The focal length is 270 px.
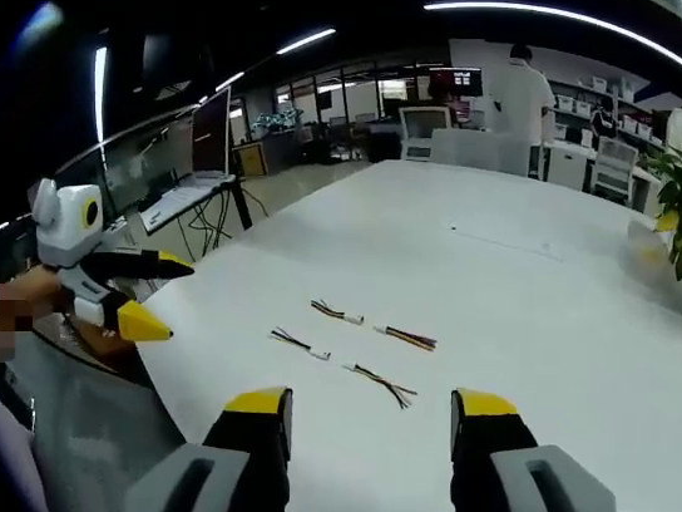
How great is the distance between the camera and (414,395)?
0.242 meters

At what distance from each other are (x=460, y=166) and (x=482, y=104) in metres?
2.929

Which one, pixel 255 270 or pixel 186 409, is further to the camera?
pixel 255 270

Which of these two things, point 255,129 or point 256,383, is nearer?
point 256,383

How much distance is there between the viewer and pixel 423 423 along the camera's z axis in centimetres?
21.2

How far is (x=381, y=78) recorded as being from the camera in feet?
13.257

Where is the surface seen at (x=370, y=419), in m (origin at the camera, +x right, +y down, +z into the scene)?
(0.027, 0.164, 0.227)

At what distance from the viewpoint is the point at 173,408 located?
0.831ft

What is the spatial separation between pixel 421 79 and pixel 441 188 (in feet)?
13.358

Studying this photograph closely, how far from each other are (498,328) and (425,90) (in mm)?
4549

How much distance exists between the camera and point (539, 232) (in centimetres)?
47.2

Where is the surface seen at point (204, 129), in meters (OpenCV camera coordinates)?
(-0.418, -0.385, 0.658)

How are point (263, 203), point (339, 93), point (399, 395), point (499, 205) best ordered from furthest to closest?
point (339, 93), point (263, 203), point (499, 205), point (399, 395)

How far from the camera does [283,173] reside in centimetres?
450.1

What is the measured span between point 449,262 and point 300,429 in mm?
352

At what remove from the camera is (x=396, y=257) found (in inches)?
18.54

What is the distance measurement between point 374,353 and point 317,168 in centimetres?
438.9

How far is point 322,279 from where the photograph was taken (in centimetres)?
45.0

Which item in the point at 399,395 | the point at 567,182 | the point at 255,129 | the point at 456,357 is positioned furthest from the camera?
the point at 255,129

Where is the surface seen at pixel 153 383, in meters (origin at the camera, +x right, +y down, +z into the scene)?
(-0.291, 0.184, 0.290)

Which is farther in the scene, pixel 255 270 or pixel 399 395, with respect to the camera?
pixel 255 270

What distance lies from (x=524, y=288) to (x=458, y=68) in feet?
14.578

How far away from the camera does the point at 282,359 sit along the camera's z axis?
0.313m
